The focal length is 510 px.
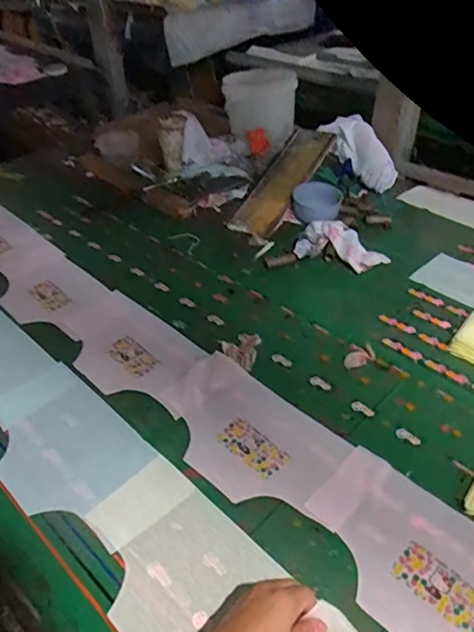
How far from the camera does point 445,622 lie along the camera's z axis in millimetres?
524

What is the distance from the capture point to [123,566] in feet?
1.910

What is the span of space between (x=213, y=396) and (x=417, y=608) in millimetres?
370

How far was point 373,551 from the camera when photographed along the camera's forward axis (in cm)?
58.6

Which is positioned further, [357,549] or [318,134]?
[318,134]

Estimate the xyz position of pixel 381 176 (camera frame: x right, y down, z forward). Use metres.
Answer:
(0.341, -0.328, 1.194)

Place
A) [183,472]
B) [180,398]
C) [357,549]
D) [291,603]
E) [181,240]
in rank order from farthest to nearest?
[181,240] → [180,398] → [183,472] → [357,549] → [291,603]

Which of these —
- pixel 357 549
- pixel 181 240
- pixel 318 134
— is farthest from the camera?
pixel 318 134

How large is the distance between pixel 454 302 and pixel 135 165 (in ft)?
3.452

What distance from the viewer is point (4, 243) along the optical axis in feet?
3.652

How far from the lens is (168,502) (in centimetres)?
64.5

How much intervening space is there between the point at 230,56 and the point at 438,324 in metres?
1.916

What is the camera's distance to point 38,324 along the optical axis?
92.2cm

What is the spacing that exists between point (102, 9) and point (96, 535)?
221.4 centimetres

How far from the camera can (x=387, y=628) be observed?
1.715 feet

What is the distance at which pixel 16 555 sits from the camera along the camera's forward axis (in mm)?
604

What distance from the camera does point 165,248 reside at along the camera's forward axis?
1.105 metres

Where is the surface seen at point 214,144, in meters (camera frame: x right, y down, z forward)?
(-0.058, -0.440, 1.305)

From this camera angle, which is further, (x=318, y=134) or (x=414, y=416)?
(x=318, y=134)

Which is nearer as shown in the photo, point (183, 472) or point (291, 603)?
point (291, 603)

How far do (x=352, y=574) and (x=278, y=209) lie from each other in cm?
78.4

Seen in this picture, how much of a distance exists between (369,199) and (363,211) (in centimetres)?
4.8

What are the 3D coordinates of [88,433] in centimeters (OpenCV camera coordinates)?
(-21.6, 17.0, 73.7)
